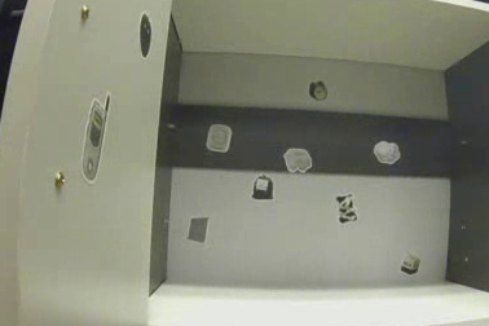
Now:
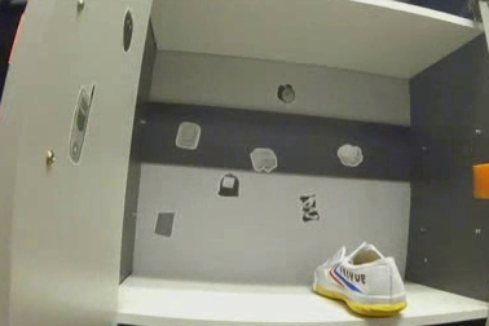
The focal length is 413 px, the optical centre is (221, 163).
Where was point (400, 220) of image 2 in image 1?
[440, 218]
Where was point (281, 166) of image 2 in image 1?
[316, 166]
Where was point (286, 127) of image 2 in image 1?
[320, 125]
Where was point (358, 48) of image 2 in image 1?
[391, 41]
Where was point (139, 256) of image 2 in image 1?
[172, 264]
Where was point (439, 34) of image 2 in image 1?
[472, 23]
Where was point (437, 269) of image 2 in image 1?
[479, 269]
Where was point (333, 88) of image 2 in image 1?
[366, 84]
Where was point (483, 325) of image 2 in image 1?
out of view
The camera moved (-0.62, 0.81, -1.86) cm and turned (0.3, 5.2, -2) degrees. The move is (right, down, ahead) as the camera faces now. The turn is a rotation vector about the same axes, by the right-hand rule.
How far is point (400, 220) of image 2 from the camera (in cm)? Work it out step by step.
In image 1: (440, 218)
Lens distortion: too large to triangulate
Depth by eye ≈ 66.5 cm
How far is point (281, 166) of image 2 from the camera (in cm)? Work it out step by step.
In image 1: (316, 166)
Lens distortion: small
Without the rotation = (316, 166) rotated by (-0.3, -5.2, 2) degrees = (277, 171)
Shift in y = 171 - 166 = 5 px, too small to triangulate
Depth by eye ≈ 65.8 cm
